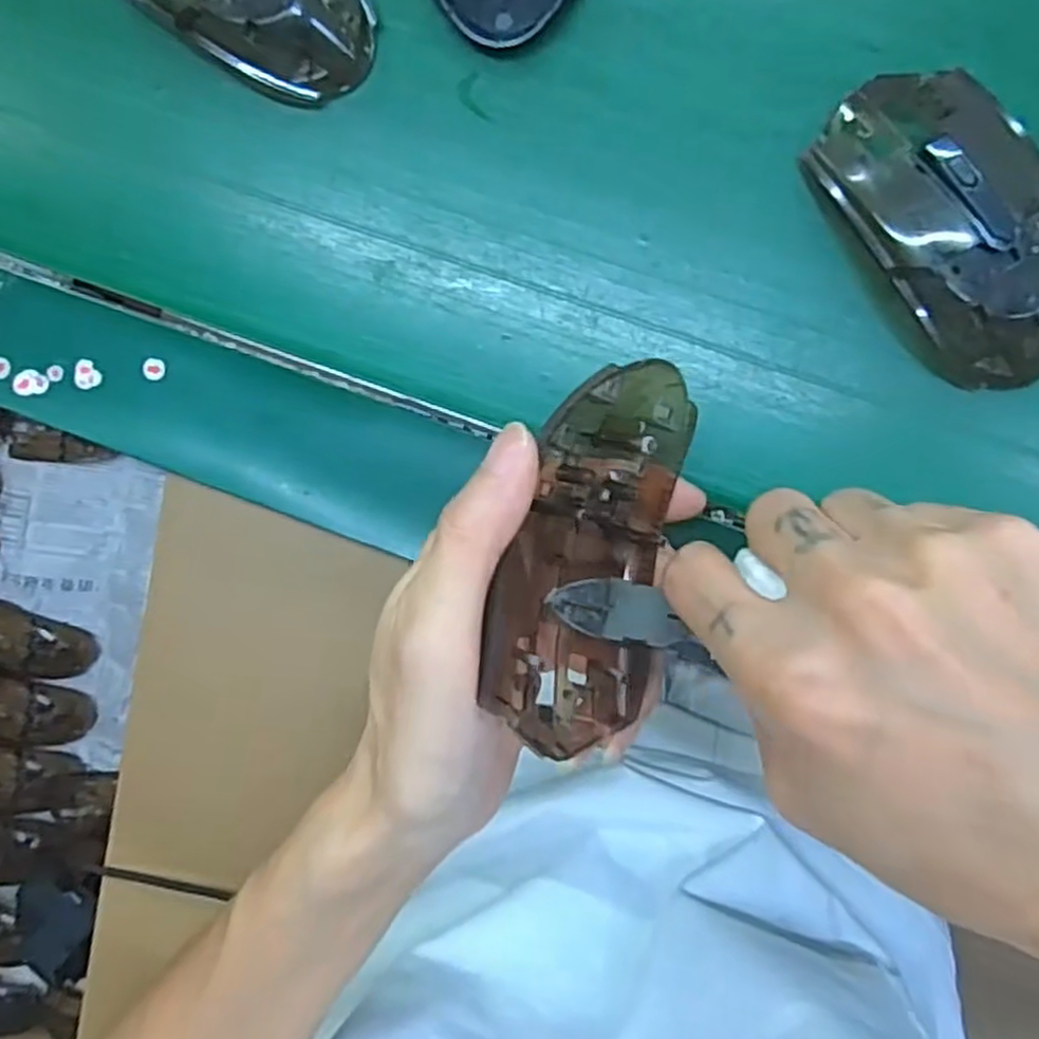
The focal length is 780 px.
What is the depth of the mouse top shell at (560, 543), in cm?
23.4
